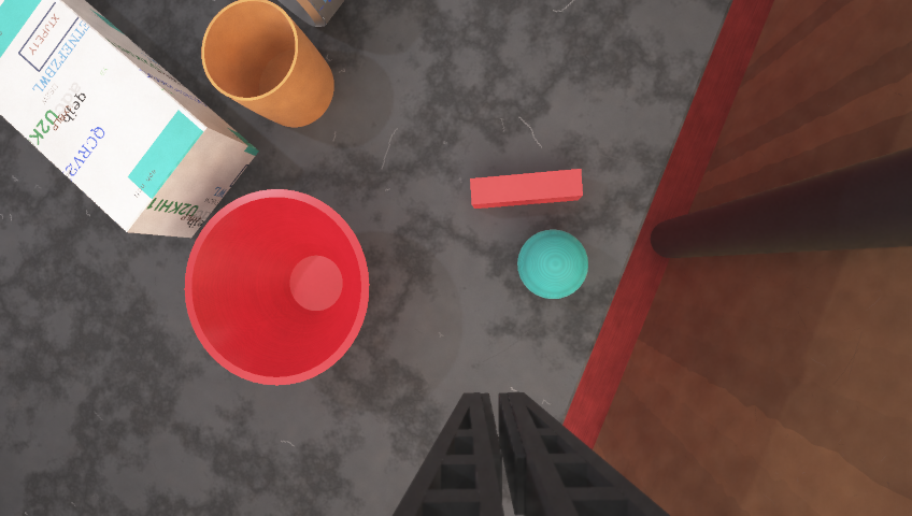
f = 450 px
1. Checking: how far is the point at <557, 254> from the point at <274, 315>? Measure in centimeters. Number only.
17.6
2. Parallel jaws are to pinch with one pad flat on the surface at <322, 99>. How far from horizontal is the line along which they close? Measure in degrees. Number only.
4
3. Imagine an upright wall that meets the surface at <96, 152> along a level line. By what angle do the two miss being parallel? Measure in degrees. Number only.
90
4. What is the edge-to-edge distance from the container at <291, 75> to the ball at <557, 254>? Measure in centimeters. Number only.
15.6
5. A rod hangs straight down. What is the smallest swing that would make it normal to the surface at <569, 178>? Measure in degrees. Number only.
0
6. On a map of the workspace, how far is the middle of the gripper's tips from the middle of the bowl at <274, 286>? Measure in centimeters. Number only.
12.6
